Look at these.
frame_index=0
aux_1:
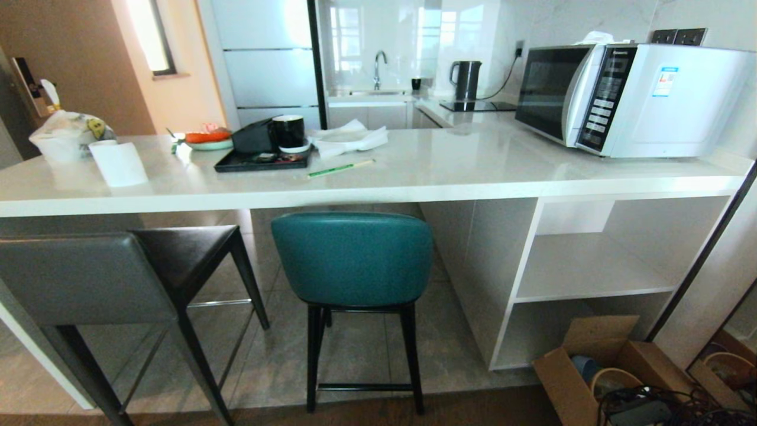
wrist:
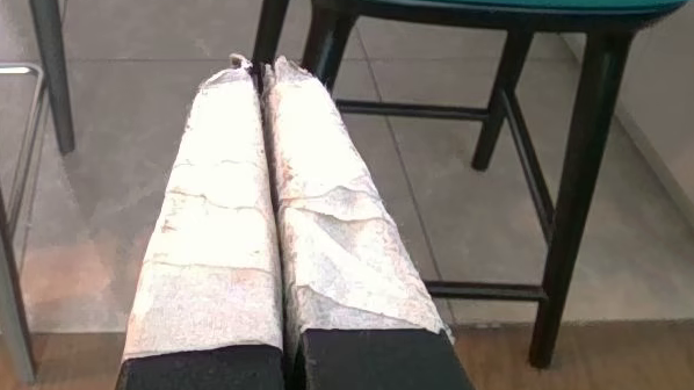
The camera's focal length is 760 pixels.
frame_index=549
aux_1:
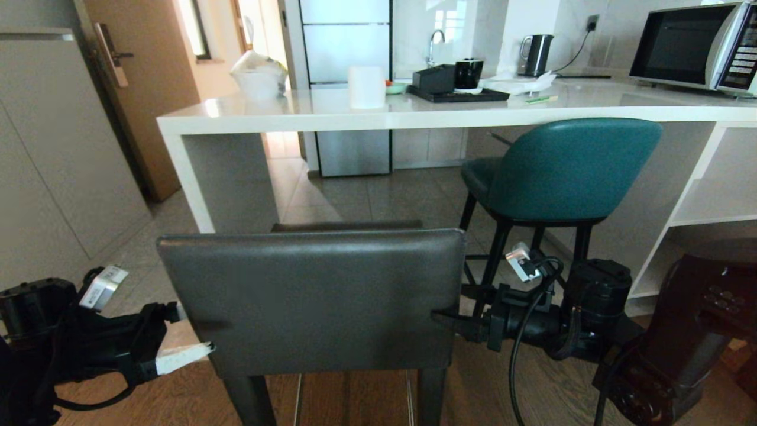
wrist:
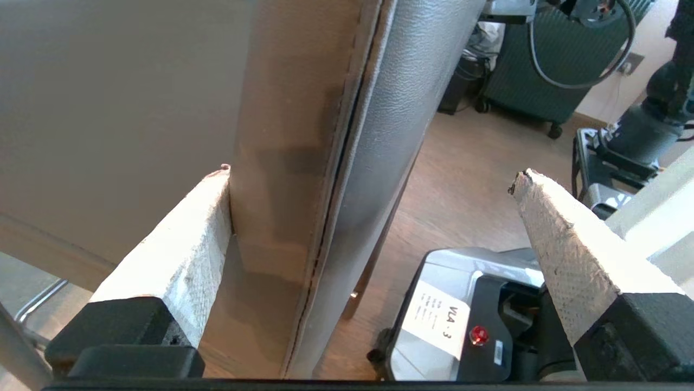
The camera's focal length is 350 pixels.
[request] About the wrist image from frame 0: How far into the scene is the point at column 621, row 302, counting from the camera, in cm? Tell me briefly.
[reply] Depth: 114.1 cm.
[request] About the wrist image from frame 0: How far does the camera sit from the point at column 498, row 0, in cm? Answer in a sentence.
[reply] It's about 61.8 cm away.
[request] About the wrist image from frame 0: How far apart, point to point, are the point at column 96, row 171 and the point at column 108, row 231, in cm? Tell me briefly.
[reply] Just about 12.6 cm.
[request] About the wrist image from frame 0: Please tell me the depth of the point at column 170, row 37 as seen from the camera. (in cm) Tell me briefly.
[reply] Maybe 139.5 cm.
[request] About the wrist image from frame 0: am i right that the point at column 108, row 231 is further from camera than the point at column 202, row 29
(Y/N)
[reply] N
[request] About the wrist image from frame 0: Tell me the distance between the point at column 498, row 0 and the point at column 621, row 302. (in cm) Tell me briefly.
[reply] 65.4 cm or so.
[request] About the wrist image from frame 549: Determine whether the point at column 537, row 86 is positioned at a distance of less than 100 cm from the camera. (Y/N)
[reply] N
